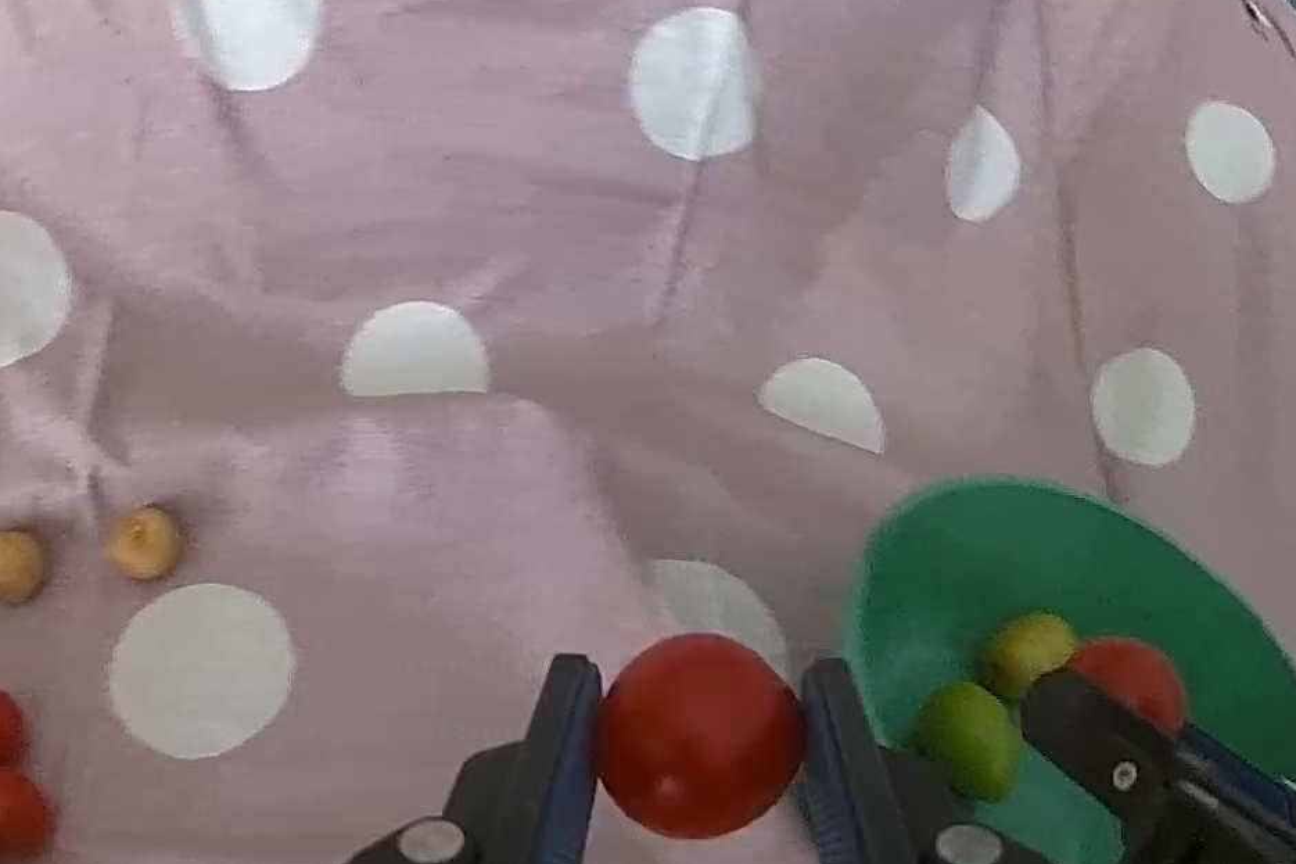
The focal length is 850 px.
Q1. If each half of the frame held a separate inventory, which half's inventory, left or right, would be missing the green bowl at x=1237, y=619?
A1. Left

Q2. Suppose the image were accidentally flipped left-to-right. On which side of centre would the green bowl at x=1237, y=619 then be, right or left?
A2. Left

